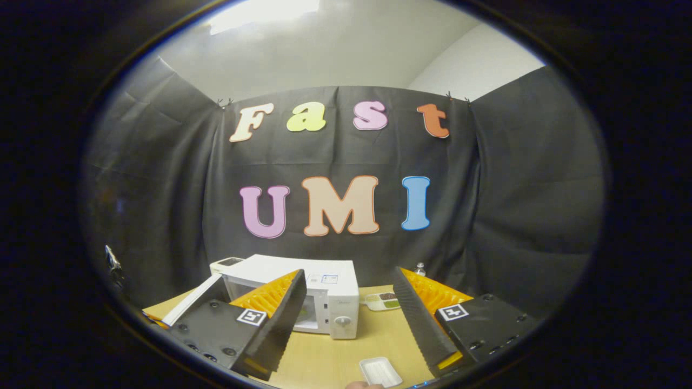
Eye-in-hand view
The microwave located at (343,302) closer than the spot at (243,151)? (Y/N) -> Y
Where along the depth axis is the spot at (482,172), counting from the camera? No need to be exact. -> 78 centimeters
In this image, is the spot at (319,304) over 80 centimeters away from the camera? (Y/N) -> N
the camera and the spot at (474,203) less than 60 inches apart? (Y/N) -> Y
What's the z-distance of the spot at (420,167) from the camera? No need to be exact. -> 84 centimeters
